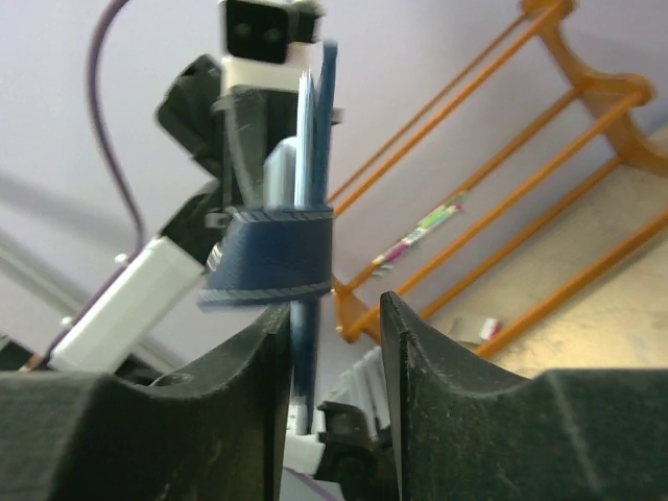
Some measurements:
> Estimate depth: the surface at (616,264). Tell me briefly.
52.5 centimeters.
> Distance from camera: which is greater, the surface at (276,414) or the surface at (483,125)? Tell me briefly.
The surface at (483,125).
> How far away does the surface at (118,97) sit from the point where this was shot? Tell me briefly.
59.9 centimeters, roughly.
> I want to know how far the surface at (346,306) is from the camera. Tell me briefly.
65.9 centimeters from the camera.
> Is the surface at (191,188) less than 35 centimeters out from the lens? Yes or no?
No.
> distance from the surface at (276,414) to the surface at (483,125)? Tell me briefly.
Looks like 64.9 centimeters.
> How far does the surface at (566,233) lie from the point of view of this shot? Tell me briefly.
It's about 63.1 centimeters away.
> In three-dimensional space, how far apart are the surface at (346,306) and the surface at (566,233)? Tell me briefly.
Approximately 36.2 centimeters.
